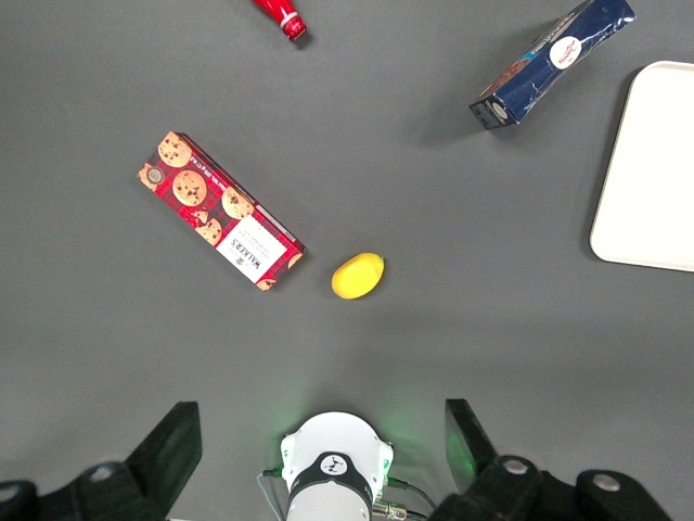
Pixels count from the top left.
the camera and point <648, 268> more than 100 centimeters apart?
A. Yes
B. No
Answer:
B. No
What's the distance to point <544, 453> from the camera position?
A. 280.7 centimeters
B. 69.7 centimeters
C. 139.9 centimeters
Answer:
B. 69.7 centimeters
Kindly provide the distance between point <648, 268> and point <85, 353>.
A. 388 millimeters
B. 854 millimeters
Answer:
B. 854 millimeters
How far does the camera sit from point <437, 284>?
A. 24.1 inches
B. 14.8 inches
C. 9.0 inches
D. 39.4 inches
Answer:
A. 24.1 inches
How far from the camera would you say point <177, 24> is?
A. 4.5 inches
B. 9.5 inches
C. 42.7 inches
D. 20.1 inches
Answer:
D. 20.1 inches
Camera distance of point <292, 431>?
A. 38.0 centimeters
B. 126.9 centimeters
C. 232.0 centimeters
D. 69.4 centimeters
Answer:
D. 69.4 centimeters
